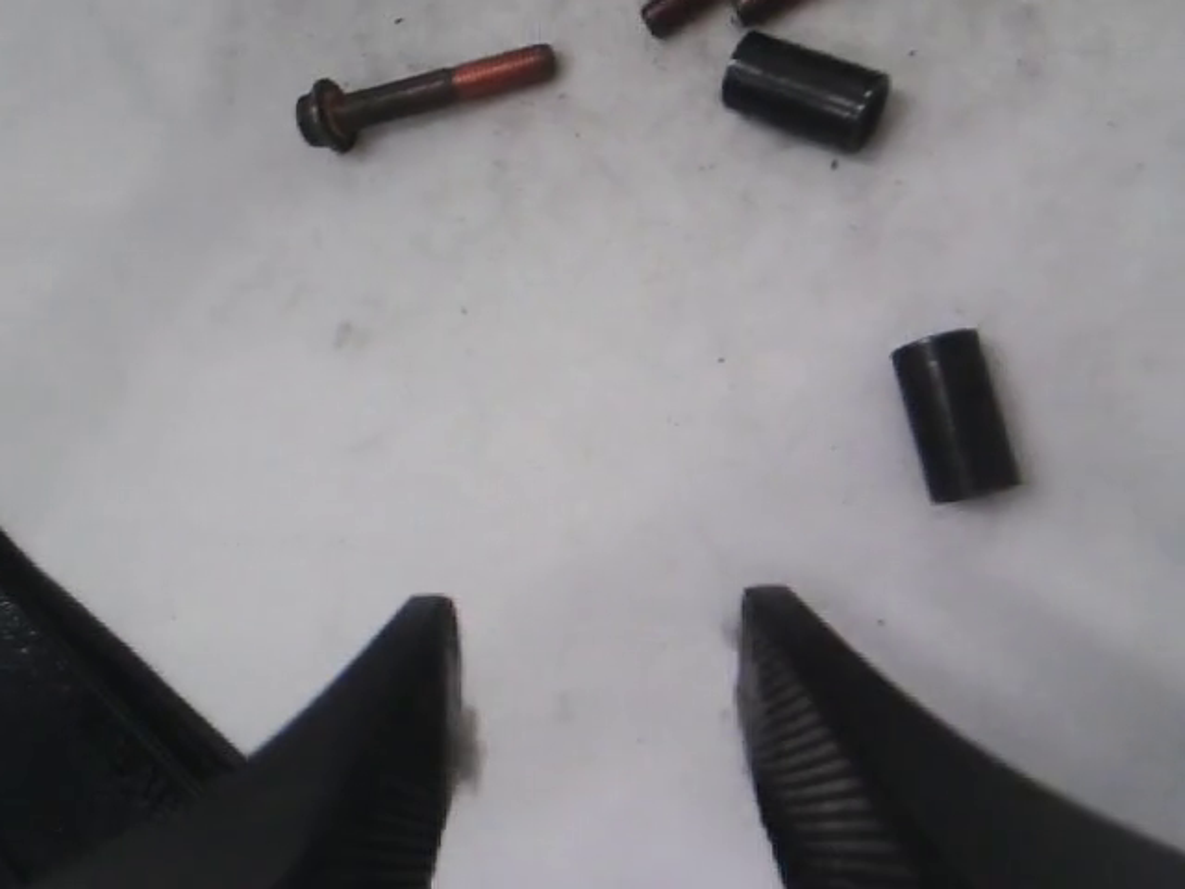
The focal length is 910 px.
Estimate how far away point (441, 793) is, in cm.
10.8
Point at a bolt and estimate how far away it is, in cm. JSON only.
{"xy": [428, 95], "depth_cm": 24.9}
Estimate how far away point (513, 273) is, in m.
0.244
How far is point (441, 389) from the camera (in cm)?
24.9
